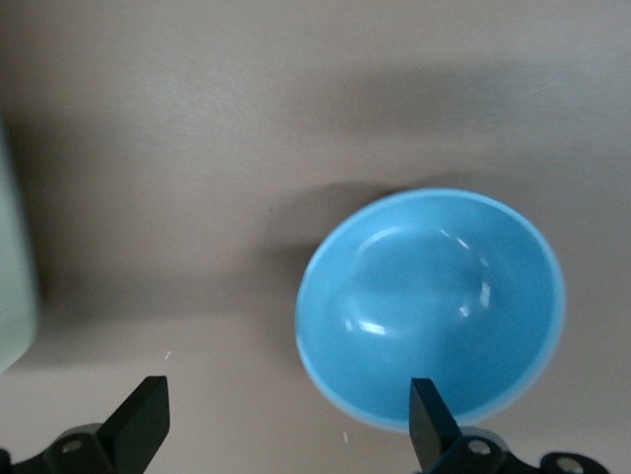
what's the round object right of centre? a blue bowl
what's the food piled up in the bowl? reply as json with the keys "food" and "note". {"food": null, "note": "the bowl is empty, there's no food in it"}
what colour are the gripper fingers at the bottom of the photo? the gripper fingers are black.
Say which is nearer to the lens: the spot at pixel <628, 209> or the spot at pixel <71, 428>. The spot at pixel <628, 209>.
